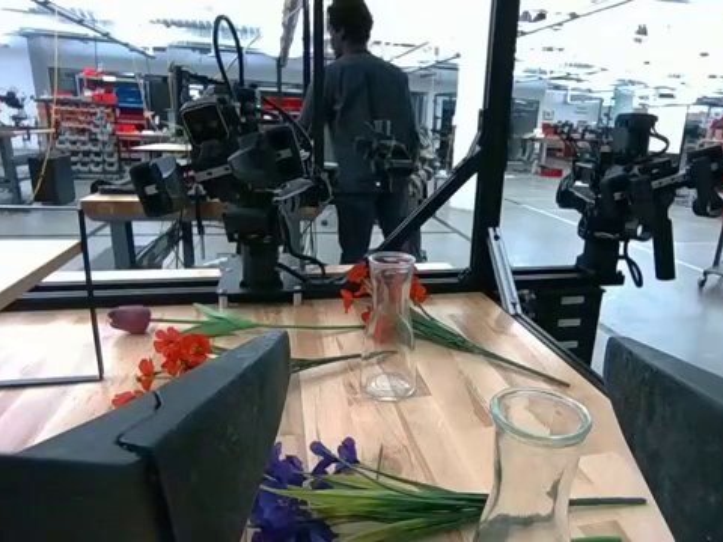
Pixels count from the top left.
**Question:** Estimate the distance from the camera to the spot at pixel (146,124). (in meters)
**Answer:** Roughly 4.5 meters.

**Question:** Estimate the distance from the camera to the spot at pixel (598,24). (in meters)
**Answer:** Roughly 4.2 meters.

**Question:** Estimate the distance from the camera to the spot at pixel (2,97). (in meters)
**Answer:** Roughly 4.3 meters.

